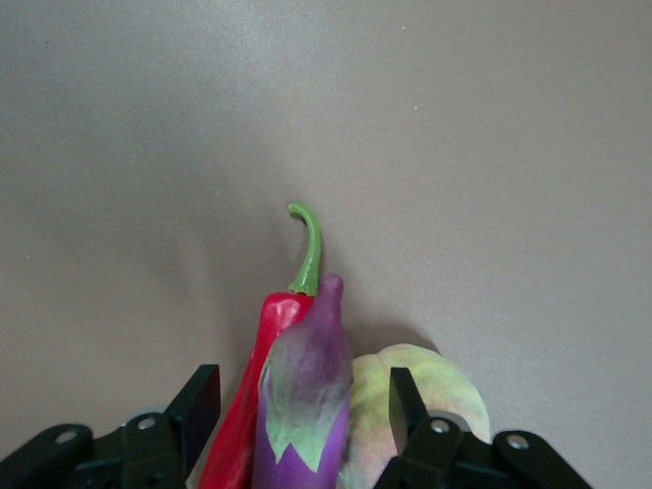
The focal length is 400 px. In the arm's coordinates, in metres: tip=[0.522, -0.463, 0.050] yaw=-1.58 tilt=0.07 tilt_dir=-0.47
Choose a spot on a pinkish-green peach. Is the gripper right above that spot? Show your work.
Pinkish-green peach: pixel (448, 392)
Spot straight below the gripper: (304, 398)
Offset right in the image ≈ 0.059 m
Offset up in the image ≈ 0.003 m
Image right, in the arm's axes = (cos(yaw), sin(yaw)) = (cos(-1.58), sin(-1.58)) = (-0.009, -1.000)
Image up, in the arm's axes = (-sin(yaw), cos(yaw)) = (1.000, -0.009)
Move = offset right · image right + offset up · image up = 0.059 · (-0.009, -1.000) + 0.003 · (1.000, -0.009) = (0.002, -0.059) m
Goal = tip + move = (0.522, -0.463) + (0.002, -0.059) = (0.524, -0.522) m
Distance to move = √(0.002² + (-0.059)²) = 0.059 m
Lined up (within 0.02 m)? 0.059 ≥ 0.02, so no
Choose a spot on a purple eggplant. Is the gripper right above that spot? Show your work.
Purple eggplant: pixel (306, 397)
Spot straight below the gripper: (304, 398)
Offset right in the image ≈ 0.002 m
Offset up in the image ≈ 0.013 m
Image right, in the arm's axes = (cos(yaw), sin(yaw)) = (cos(-1.58), sin(-1.58)) = (-0.009, -1.000)
Image up, in the arm's axes = (-sin(yaw), cos(yaw)) = (1.000, -0.009)
Move = offset right · image right + offset up · image up = 0.002 · (-0.009, -1.000) + 0.013 · (1.000, -0.009) = (0.013, -0.002) m
Goal = tip + move = (0.522, -0.463) + (0.013, -0.002) = (0.535, -0.465) m
Distance to move = √(0.013² + (-0.002)²) = 0.013 m
Lined up (within 0.02 m)? 0.013 < 0.02, so yes
